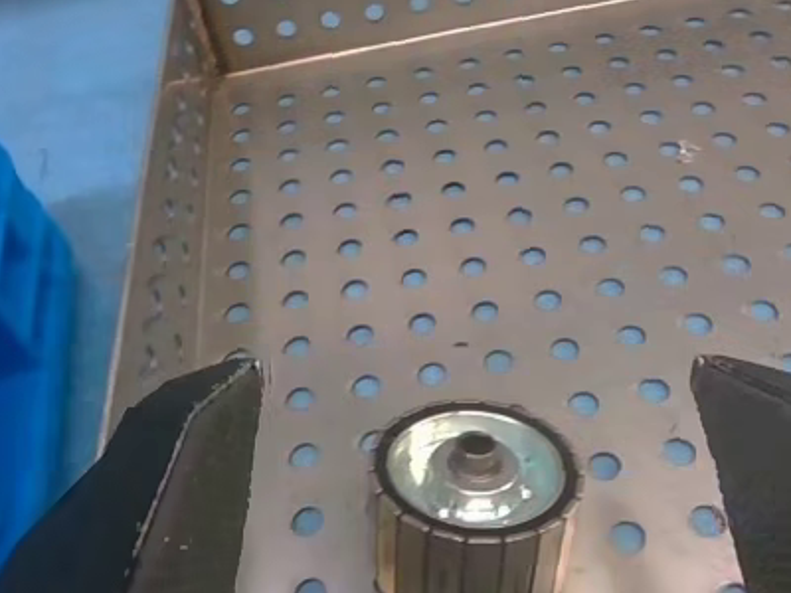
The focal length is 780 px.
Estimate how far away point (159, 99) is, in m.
0.196
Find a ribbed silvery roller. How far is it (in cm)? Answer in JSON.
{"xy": [477, 485], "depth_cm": 13.0}
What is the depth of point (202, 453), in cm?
7.9
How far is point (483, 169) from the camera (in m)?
0.216
